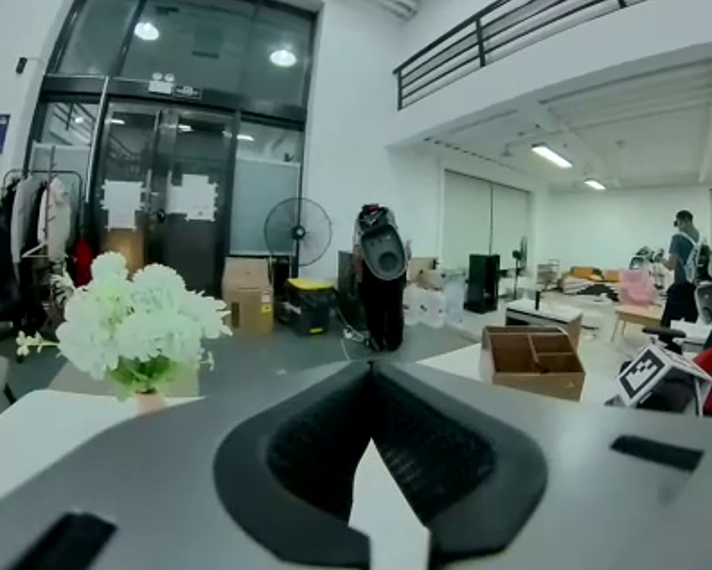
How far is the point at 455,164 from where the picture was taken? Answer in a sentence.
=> The range from the camera to the point at 455,164 is 4.66 m.
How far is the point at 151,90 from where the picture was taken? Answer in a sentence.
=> The range from the camera to the point at 151,90 is 2.40 m.
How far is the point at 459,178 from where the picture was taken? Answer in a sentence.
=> The range from the camera to the point at 459,178 is 4.93 m.
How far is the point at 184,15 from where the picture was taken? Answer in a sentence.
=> The range from the camera to the point at 184,15 is 2.29 m.
